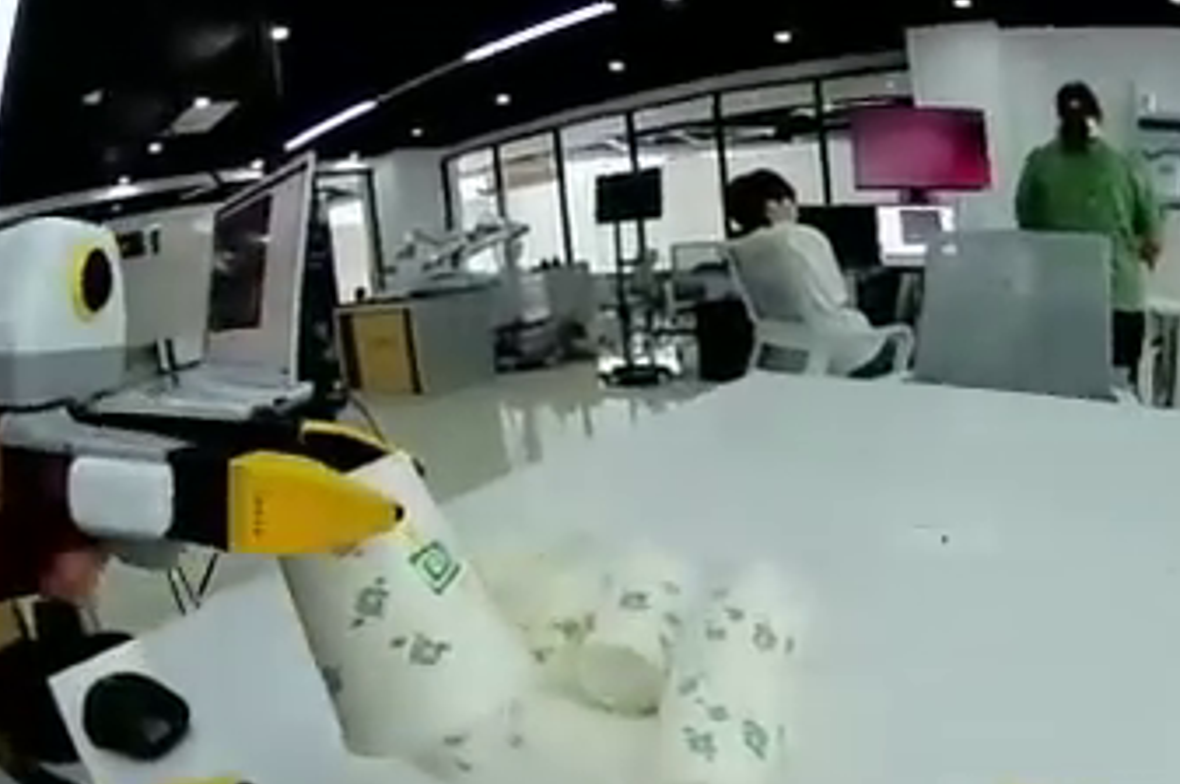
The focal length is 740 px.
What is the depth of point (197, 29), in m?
3.323
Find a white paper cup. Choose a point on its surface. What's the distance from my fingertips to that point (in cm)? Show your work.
Where the fingertips would meet: pixel (672, 747), depth ~ 12.8 cm
White paper cup: pixel (618, 666), depth ~ 40.9 cm
Forward = object depth - fingertip depth = 40.9 - 12.8 = 28.1 cm
Right of the fingertips ~ -0.7 cm
Down from the fingertips ~ 7.1 cm
Distance = sqrt(forward**2 + right**2 + down**2) = sqrt(28.1**2 + (-0.7)**2 + 7.1**2) = 29.0 cm
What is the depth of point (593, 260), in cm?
535.2
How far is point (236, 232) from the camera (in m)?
0.834
